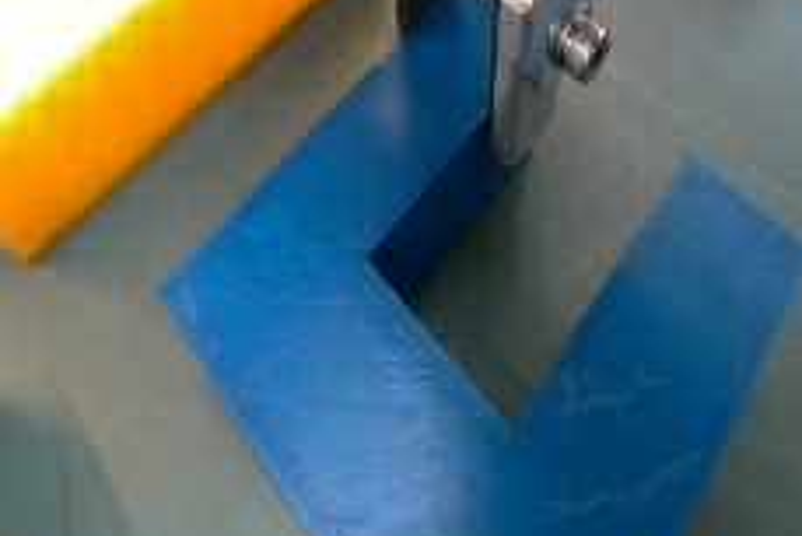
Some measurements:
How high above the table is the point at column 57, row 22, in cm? 3.7 centimetres.
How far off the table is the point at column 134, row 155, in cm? 0.0 centimetres.
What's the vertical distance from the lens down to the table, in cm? 13.7 centimetres.
